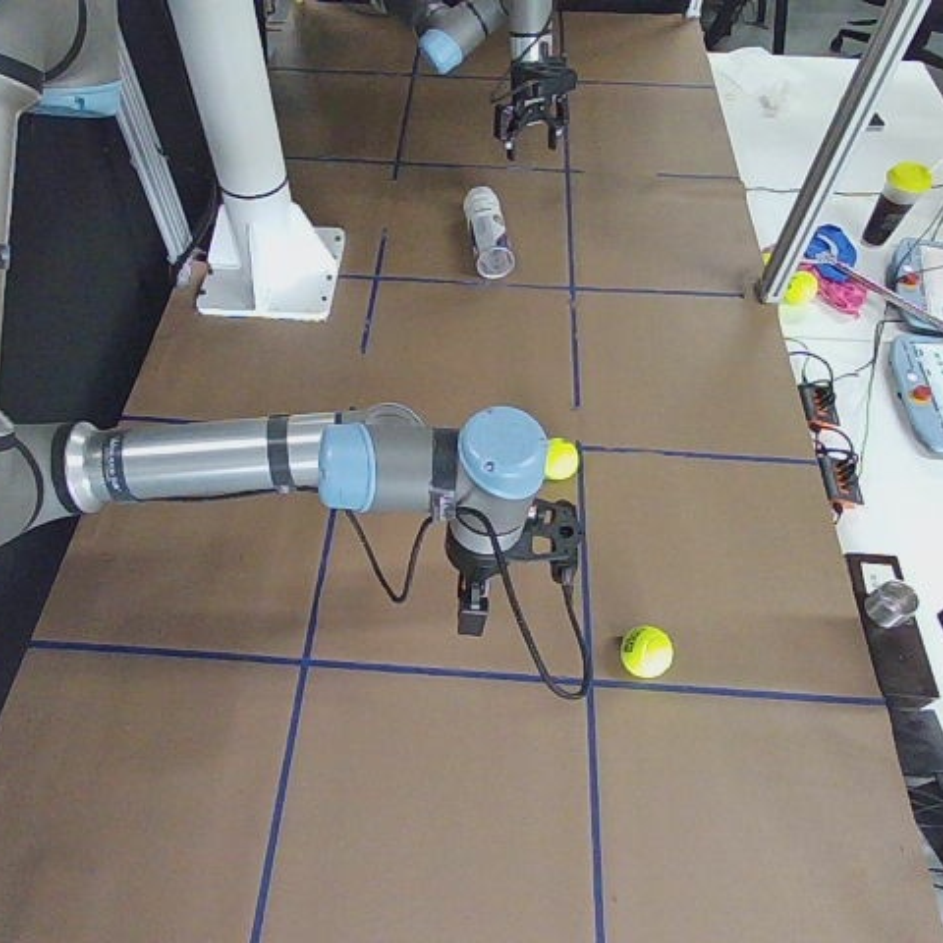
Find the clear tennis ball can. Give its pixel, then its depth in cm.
(496, 256), 149.6 cm
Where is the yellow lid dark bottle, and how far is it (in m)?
(902, 185), 1.570 m
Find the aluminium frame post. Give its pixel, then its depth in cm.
(849, 132), 113.6 cm
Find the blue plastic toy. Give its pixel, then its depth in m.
(832, 242), 1.685 m
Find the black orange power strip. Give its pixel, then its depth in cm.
(841, 478), 128.1 cm
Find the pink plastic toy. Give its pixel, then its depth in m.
(835, 291), 1.573 m
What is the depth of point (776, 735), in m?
0.965
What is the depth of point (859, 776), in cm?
93.3
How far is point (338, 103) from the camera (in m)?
1.858
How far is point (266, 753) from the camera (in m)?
0.953
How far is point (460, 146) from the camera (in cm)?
175.1
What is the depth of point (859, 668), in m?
1.016
